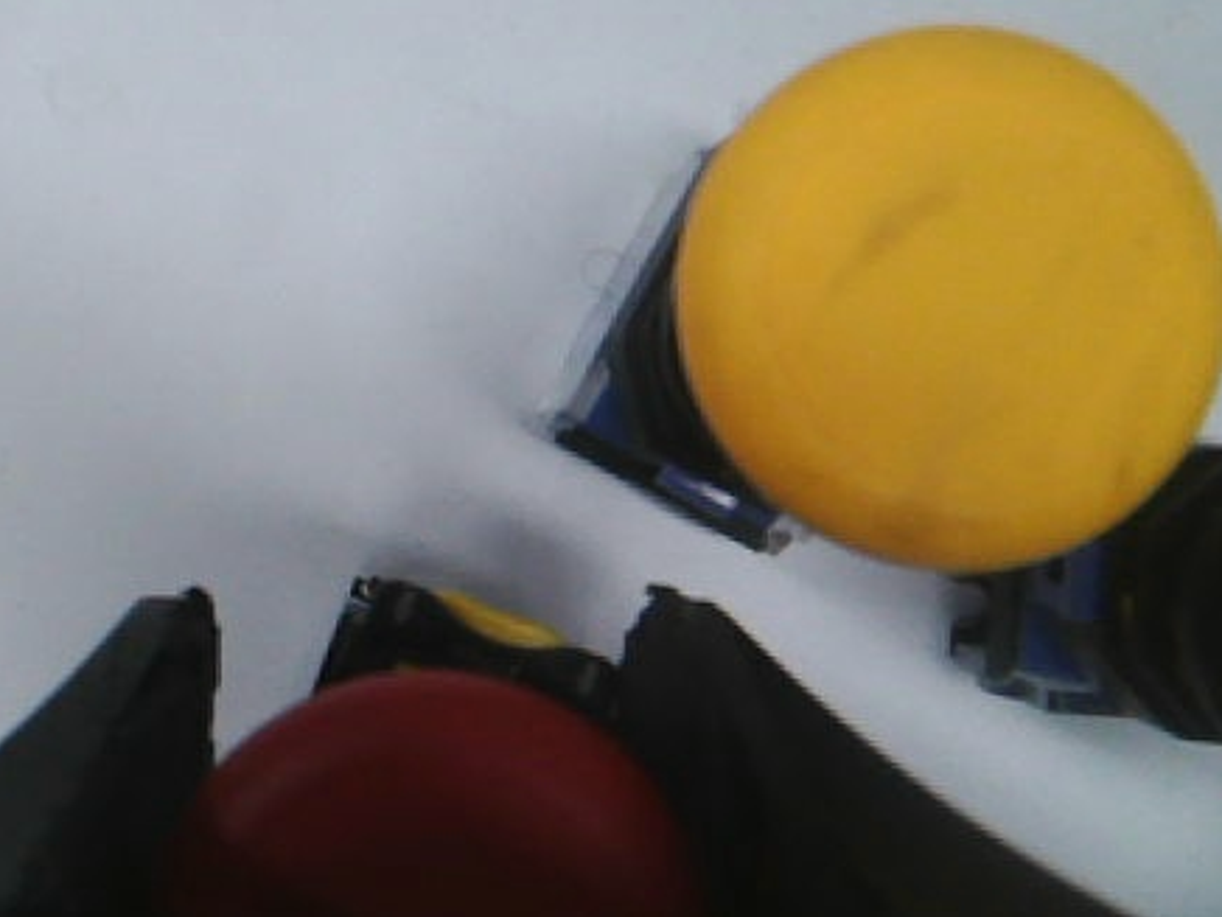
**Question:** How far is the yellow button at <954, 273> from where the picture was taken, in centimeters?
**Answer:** approximately 9.5 cm

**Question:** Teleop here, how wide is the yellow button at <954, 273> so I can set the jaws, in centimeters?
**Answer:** approximately 3.8 cm

